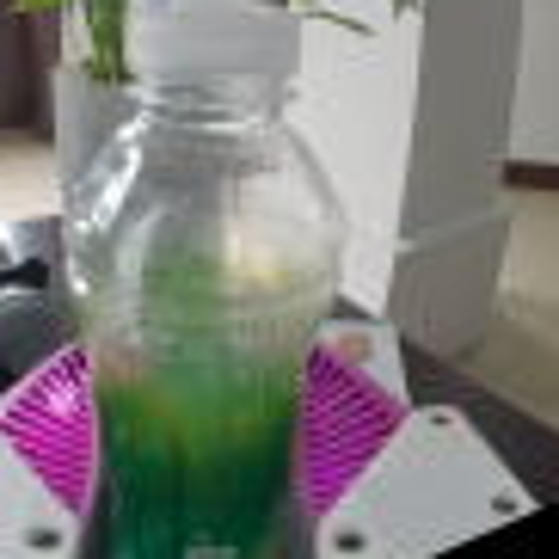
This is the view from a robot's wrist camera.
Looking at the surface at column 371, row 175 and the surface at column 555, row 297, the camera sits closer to the surface at column 371, row 175.
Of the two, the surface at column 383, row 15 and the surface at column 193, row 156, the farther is the surface at column 383, row 15.
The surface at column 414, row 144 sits 1.03 m from the camera.
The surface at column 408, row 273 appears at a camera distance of 1.14 m.
